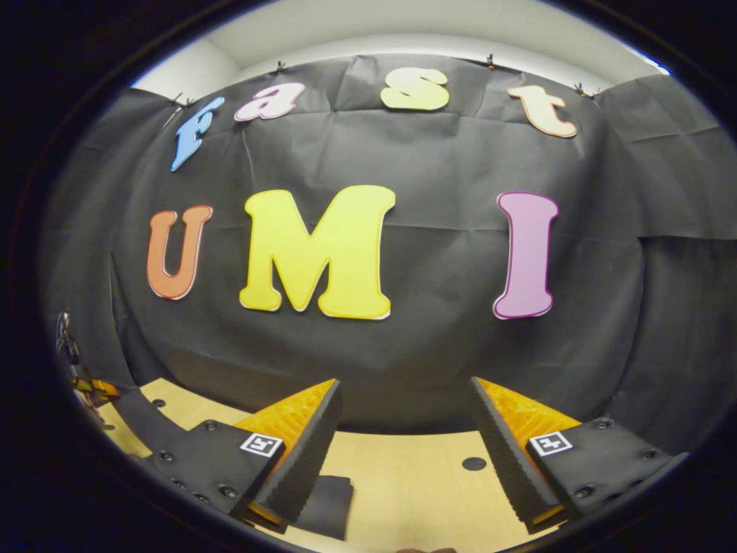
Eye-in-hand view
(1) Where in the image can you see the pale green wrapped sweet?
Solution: Not in the image.
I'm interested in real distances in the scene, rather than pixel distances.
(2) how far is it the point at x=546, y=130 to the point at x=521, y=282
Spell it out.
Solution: Fifty-six centimetres.
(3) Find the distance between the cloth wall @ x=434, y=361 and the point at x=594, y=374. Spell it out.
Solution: Fifty-seven centimetres.
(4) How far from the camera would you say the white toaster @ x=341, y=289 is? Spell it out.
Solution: Not in this picture.
